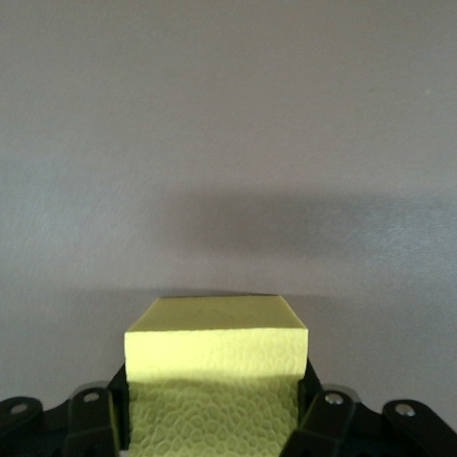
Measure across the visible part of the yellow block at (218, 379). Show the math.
True size ≈ 5.5 cm
Edge pixels: (128, 379), (299, 379)
Apparent size = 299 - 128 = 171 px
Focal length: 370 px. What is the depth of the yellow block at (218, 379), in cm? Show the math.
Depth = focal length × true size / apparent size = 370 × 5.5 / 171 = 11.9 cm
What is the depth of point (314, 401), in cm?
11.3
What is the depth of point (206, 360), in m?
0.119
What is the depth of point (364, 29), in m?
0.185
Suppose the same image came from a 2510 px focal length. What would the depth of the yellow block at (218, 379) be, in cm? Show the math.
Depth = focal length × true size / apparent size = 2510 × 5.5 / 171 = 80.7 cm
